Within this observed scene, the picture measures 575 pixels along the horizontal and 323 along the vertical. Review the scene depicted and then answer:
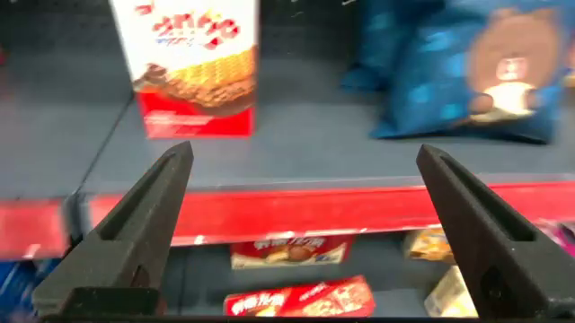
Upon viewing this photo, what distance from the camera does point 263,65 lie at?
0.470 metres

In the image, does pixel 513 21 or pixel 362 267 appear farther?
pixel 362 267

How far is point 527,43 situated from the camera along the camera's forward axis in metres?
0.269

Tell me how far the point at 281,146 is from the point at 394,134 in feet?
0.401

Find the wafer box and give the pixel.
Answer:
[194, 62]

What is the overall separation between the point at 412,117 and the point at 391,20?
0.149 m

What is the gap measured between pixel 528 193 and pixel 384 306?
431 mm

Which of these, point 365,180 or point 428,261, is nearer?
point 365,180

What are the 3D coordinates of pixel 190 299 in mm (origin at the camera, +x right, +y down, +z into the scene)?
(-197, 284, 596)

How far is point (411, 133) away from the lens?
311 mm

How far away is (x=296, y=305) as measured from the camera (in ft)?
1.673

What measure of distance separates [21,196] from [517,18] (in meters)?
0.461

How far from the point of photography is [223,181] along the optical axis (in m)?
0.257

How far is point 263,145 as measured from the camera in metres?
0.302

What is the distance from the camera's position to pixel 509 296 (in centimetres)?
7.1

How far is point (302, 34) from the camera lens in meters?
0.498

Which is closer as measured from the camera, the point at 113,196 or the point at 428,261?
the point at 113,196

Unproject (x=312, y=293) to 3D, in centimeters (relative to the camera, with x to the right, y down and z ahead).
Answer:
(4.6, 24.1, 52.7)
